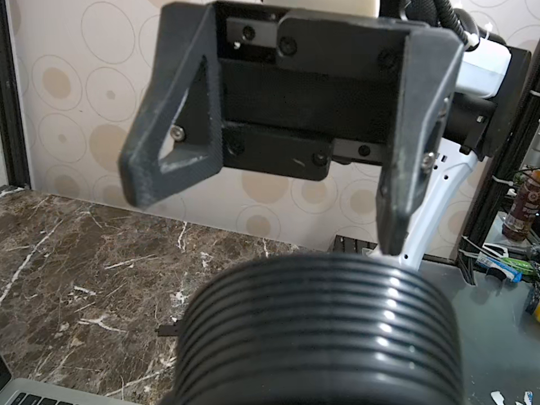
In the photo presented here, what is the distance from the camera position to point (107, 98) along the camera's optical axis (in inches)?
32.28

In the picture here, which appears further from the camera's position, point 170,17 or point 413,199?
point 170,17

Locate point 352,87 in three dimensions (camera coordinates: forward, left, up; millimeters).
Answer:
(157, -36, 46)

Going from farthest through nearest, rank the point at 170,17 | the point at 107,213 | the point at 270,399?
the point at 107,213, the point at 170,17, the point at 270,399

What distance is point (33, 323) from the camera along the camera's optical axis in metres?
0.574

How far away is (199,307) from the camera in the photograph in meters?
0.072

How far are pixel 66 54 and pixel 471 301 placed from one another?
3.052ft

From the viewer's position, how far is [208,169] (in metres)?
0.162

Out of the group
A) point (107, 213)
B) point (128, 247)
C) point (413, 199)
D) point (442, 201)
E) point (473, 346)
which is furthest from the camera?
point (107, 213)

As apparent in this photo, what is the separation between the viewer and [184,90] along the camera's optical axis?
0.417 feet

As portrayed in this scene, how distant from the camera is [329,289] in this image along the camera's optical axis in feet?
0.204

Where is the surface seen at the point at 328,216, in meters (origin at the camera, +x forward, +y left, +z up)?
(0.847, -0.138, -0.029)

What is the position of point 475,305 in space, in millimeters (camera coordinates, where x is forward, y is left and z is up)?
(707, -408, -189)

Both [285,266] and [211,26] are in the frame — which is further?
[211,26]

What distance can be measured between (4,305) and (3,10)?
1.712 feet

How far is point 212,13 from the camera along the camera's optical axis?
15.0 cm

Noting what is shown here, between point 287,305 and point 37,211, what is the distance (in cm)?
86.2

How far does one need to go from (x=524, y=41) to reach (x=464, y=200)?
30.8 centimetres

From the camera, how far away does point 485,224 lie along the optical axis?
0.760m

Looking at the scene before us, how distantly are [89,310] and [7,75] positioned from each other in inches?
19.97

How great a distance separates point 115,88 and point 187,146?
0.730 meters

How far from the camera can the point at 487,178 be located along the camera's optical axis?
2.408 ft

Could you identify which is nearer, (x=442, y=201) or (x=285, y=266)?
(x=285, y=266)
